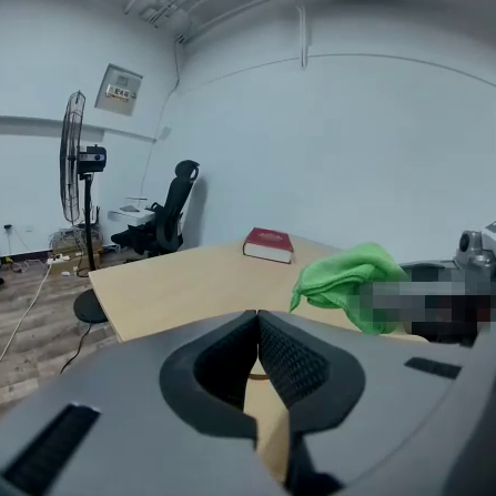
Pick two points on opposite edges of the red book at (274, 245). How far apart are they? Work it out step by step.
Real size ≈ 17.1 cm
Opposite edges: (245, 240), (292, 249)
Size in pixels = √((292 - 245)² + (249 - 240)²) = 48 px
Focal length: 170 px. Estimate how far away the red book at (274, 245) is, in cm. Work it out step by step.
Distance = focal length · real size / size in pixels = 170 · 17.1 / 48 = 60.6 cm
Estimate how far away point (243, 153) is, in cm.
131.6
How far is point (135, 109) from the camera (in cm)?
154.2
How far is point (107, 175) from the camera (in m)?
1.54
